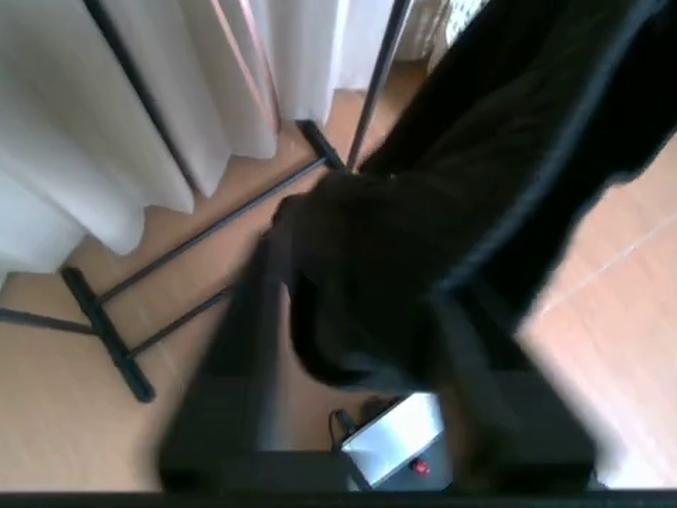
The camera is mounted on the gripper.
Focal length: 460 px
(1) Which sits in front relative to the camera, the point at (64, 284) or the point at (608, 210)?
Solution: Between the point at (64, 284) and the point at (608, 210), the one closer to the camera is the point at (64, 284).
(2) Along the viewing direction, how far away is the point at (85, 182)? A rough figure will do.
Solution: The distance between the camera and the point at (85, 182) comes out to 34 in.
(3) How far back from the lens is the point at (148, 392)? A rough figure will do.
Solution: The point at (148, 392) has a depth from the camera of 42 in.
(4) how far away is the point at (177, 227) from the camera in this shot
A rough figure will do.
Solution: The camera is separated from the point at (177, 227) by 47 in.
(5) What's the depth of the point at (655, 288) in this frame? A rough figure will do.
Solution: The estimated depth of the point at (655, 288) from the camera is 51 in.
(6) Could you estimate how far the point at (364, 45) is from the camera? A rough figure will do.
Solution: The z-distance from the camera to the point at (364, 45) is 43 in.
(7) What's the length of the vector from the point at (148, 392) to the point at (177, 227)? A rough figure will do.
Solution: Measured point to point, the point at (148, 392) and the point at (177, 227) are 16 in apart.
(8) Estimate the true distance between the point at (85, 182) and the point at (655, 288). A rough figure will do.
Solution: The estimated distance from the point at (655, 288) to the point at (85, 182) is 57 in.
